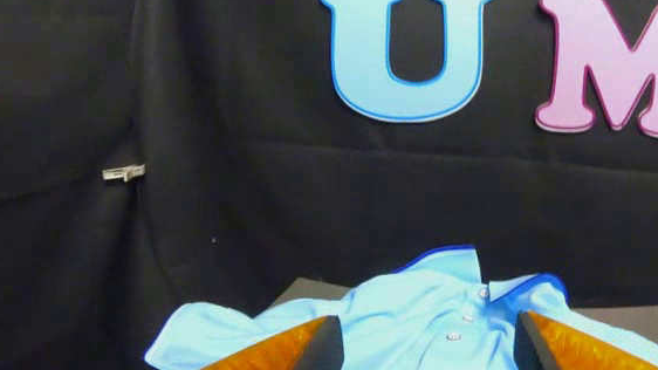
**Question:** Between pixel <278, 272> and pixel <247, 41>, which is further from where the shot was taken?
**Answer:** Pixel <278, 272>

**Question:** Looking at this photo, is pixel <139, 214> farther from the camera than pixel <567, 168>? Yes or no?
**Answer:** Yes

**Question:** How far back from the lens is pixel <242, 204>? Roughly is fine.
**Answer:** 35 in

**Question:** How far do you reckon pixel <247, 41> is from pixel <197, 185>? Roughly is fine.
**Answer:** 16 in

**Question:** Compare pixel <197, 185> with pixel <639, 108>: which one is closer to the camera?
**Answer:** Pixel <639, 108>

